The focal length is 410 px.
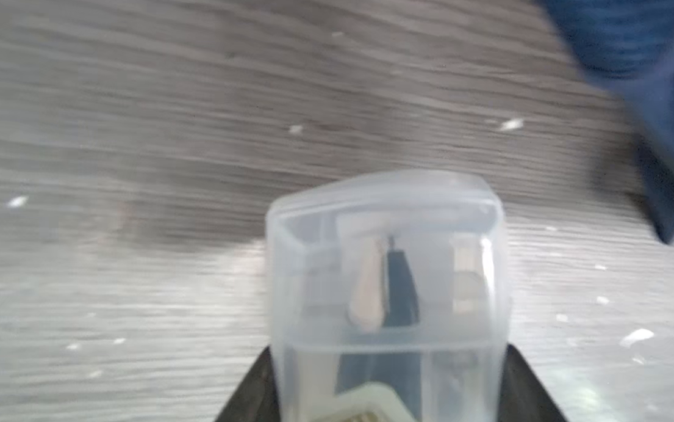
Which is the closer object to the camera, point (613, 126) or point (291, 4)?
point (291, 4)

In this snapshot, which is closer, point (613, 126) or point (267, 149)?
point (267, 149)

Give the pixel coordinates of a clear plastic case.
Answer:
(388, 271)

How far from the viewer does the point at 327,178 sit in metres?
0.122

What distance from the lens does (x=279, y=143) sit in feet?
0.376

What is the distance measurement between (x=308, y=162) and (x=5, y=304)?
80mm

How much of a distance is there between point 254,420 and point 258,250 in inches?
2.04

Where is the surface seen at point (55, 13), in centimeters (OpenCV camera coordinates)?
(-6.1, -4.1, 9.2)

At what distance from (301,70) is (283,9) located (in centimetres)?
1.5

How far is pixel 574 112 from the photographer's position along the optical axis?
132 millimetres

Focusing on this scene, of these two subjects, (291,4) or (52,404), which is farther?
(52,404)

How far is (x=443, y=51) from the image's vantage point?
0.114 m

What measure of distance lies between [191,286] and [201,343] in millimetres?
19

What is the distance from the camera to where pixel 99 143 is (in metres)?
0.104

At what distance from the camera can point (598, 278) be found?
6.62 inches

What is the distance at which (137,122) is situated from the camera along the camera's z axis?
0.341ft

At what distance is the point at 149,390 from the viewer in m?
0.136

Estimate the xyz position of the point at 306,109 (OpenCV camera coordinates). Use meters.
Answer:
(-0.008, -0.027, 0.113)
